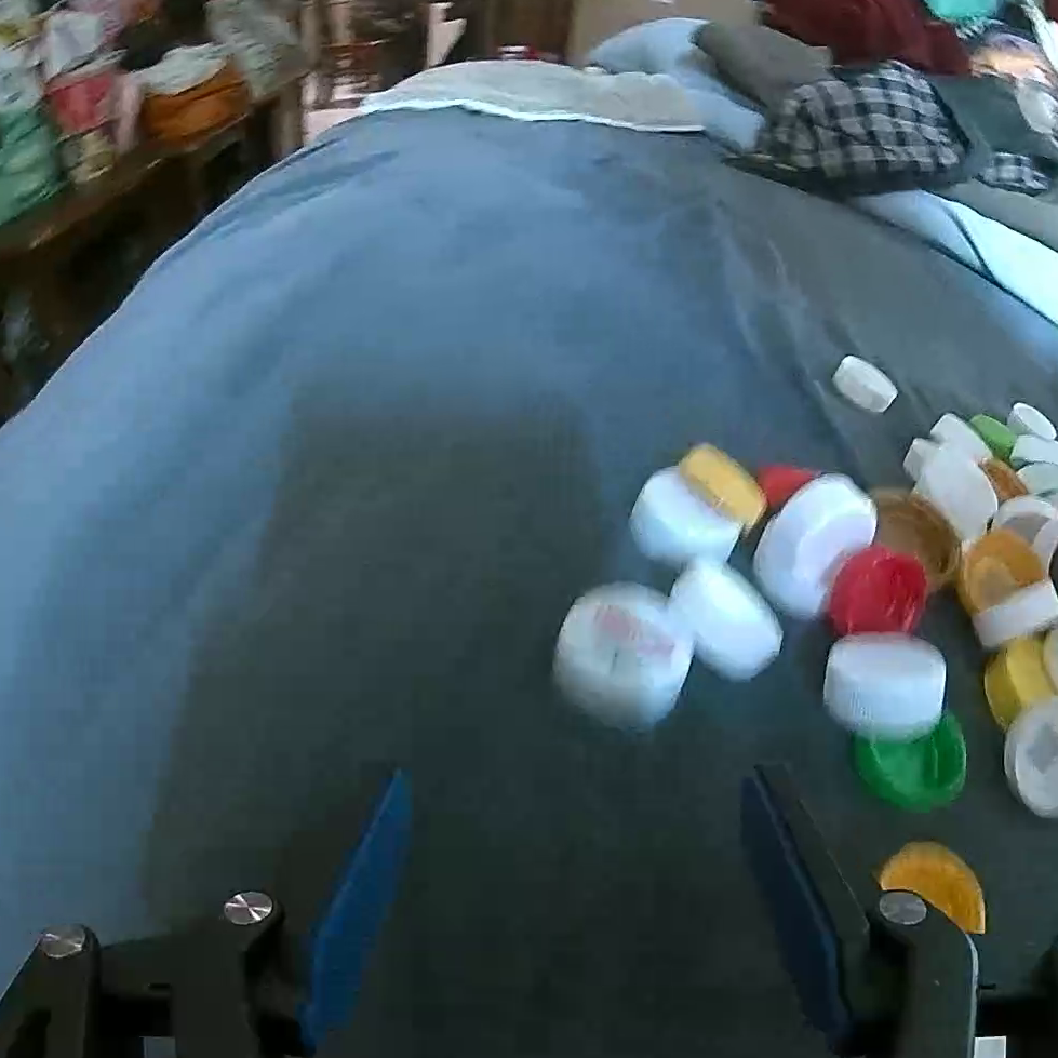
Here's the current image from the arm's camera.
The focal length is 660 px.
Which piece, left or right, would the grey bedcover near 299,525 land in if the picture were sliced top to bottom at a point between the grey bedcover near 299,525 and the white cap near 738,637? Return JSON. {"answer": "left"}
If a banner gradually covered the image from the bottom up, which of the red cap near 882,588 or the green cap near 919,774 would be hidden first? Return JSON. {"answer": "the green cap"}
In which direction, leftward or rightward from the camera, would a sideways sweep of the white cap near 738,637 bring it into contact with the grey bedcover near 299,525? Return JSON. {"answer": "leftward"}
What sign is the green cap near 919,774's horizontal offset from centre if leftward counts as positive, negative or positive? Return JSON. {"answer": "negative"}
